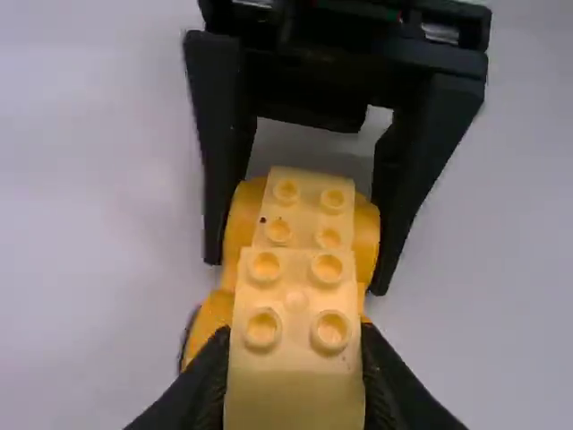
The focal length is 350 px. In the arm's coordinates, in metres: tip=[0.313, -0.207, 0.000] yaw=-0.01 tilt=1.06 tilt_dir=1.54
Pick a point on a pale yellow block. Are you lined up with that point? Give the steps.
Pale yellow block: pixel (296, 395)
Going straight down, the gripper lands at: (295, 345)
Error right in the picture ≈ 0.000 m
Error up in the picture ≈ -0.014 m
Picture right, in the arm's axes = (cos(yaw), sin(yaw)) = (cos(-0.01), sin(-0.01)) = (1.000, -0.010)
Picture up, in the arm's axes = (-sin(yaw), cos(yaw)) = (0.010, 1.000)
Move = error right × picture right + error up × picture up = 0.000 × (1.000, -0.010) + (-0.014) × (0.010, 1.000) = (0.000, -0.014) m
Goal = tip + move = (0.313, -0.207) + (0.000, -0.014) = (0.313, -0.221) m
Distance to move = √(0.000² + (-0.014)²) = 0.014 m
Lined up (within 0.02 m)? 0.014 < 0.02, so yes
